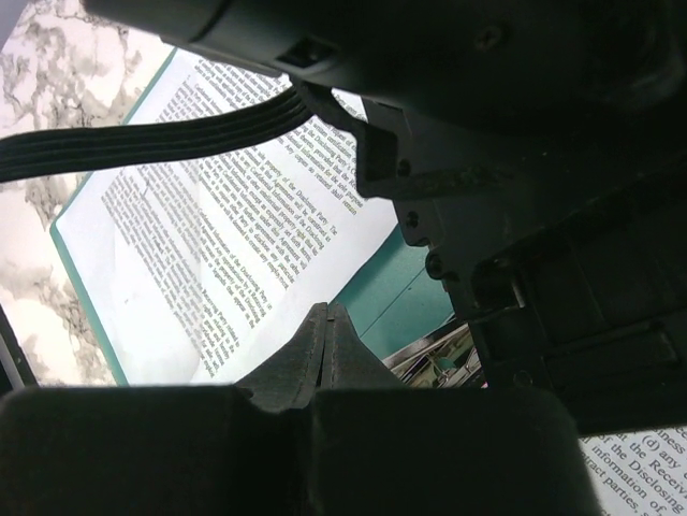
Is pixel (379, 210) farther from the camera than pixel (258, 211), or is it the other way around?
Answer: pixel (258, 211)
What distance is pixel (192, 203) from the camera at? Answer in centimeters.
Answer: around 24.4 cm
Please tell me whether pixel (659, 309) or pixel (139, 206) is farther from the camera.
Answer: pixel (139, 206)
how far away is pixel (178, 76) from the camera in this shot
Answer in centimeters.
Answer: around 27.3 cm
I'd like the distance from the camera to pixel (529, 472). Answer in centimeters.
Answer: around 3.0 cm
